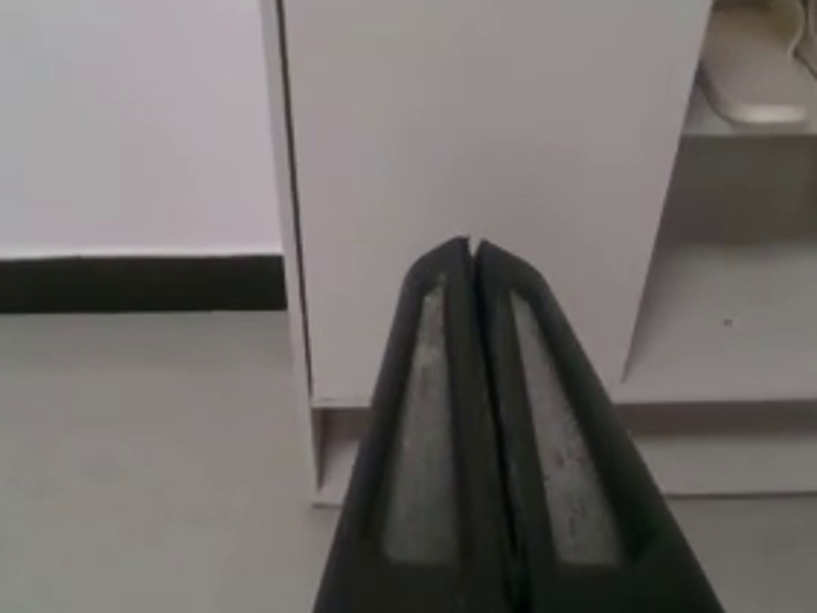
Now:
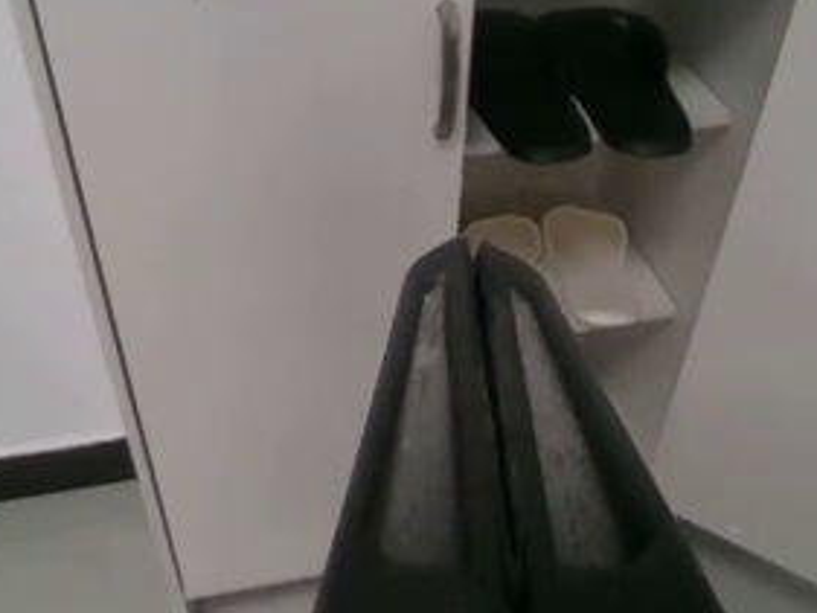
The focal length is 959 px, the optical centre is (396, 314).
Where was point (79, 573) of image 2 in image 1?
[202, 394]
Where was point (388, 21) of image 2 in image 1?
out of view
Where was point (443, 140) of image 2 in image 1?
out of view
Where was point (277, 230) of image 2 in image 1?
out of view
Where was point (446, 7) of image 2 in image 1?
out of view
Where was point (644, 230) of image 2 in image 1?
out of view
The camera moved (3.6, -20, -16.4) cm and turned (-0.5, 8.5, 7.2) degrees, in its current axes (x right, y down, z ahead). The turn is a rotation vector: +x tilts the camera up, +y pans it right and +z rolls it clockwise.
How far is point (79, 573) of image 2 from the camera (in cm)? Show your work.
In image 1: (202, 394)
Lens distortion: small
Without the rotation = (202, 394) rotated by (0.5, -8.5, -7.2) degrees = (61, 423)
Parallax in y = 423 - 573 = -150 px
Pixels from centre = 423 - 314 = 109 px
Depth = (focal length * move down - pixels from centre * move ahead) / parallax = (959 * (-20) - 109 * (-16.4)) / (-150) = (-19180 - (-1787.6)) / (-150) = -17392.4 / (-150) = 115.9 cm
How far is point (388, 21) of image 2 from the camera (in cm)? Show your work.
In image 1: out of view, so can't triangulate
Depth by eye ~ 56.7 cm
